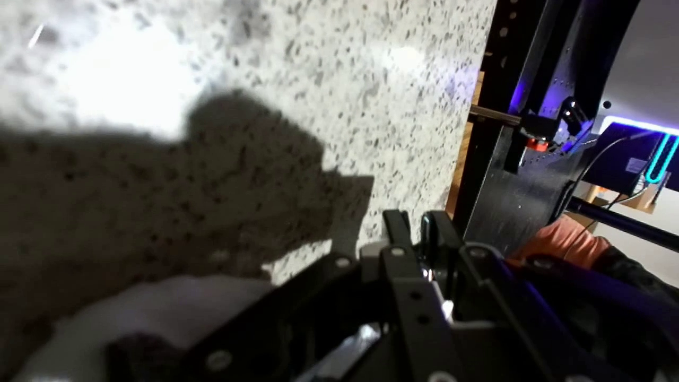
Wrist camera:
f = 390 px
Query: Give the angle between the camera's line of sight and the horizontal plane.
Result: roughly 33 degrees
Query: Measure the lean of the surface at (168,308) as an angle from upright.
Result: roughly 47 degrees
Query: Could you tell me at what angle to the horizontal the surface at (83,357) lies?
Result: roughly 14 degrees
